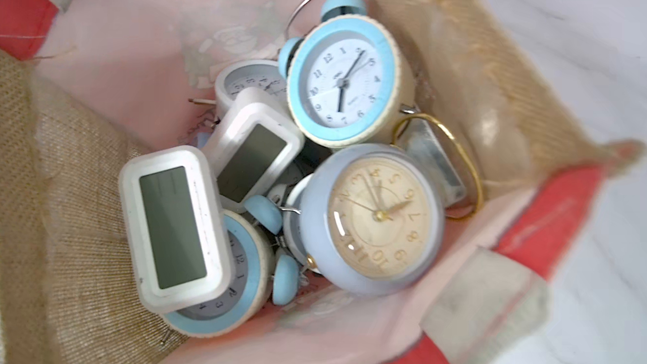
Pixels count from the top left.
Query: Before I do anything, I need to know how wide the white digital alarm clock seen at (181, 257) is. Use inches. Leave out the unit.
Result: 2.2
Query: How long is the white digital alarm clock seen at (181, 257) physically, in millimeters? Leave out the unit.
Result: 87
